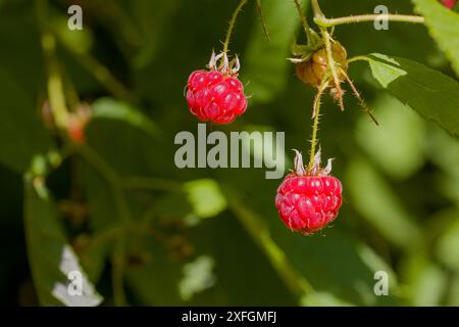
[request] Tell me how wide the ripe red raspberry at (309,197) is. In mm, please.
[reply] 15 mm.
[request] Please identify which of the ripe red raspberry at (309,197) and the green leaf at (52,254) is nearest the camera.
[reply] The ripe red raspberry.
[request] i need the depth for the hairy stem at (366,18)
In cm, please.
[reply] 32 cm.
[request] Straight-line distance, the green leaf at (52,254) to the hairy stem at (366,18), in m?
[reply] 0.13 m.
